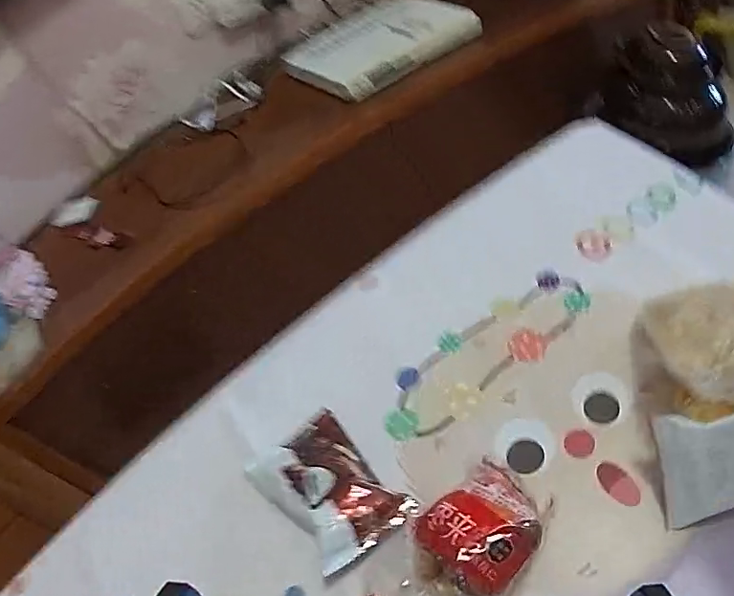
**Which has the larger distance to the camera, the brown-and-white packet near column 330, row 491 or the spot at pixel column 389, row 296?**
the spot at pixel column 389, row 296

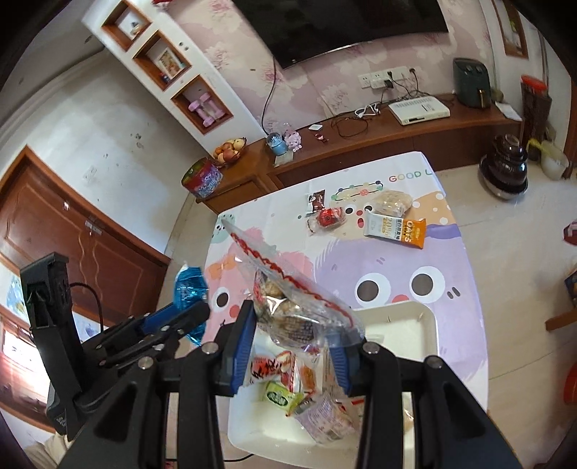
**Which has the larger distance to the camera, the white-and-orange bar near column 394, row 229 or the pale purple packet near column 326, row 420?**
the white-and-orange bar

